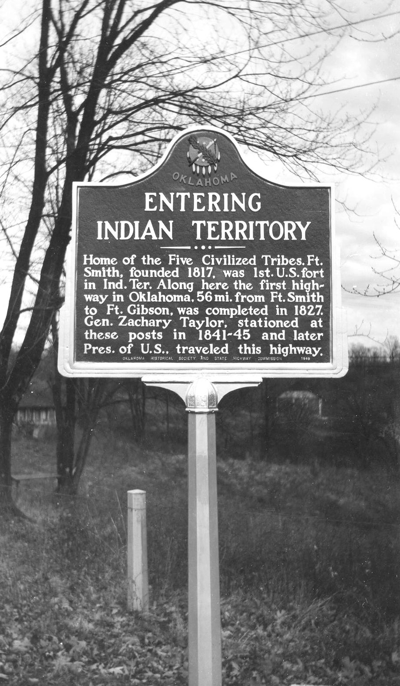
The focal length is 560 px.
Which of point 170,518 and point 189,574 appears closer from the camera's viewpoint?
point 189,574

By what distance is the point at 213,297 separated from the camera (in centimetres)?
317

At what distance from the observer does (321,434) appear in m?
3.95

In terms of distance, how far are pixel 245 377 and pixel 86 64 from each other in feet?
8.96

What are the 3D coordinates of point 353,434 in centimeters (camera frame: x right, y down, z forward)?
(108, 65, 395)

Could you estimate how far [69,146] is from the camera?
420 centimetres

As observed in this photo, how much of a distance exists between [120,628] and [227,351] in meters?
2.08

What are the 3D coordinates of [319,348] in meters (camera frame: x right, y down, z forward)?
(0.67, 0.03, 3.15)

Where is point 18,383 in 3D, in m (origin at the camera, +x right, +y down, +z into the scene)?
(-1.38, 0.31, 4.25)

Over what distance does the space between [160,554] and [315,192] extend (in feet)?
8.73

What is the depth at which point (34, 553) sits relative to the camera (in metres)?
4.07

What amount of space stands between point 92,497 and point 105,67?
3179mm

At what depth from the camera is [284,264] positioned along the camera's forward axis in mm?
3174

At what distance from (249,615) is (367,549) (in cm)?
93

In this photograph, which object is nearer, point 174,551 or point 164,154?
point 164,154

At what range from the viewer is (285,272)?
10.4ft

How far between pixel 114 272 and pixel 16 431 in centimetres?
175

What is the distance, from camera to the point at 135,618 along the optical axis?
12.4ft

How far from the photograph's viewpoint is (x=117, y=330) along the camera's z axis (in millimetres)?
3158

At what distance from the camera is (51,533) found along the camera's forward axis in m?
4.11

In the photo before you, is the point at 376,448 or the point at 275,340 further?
the point at 376,448
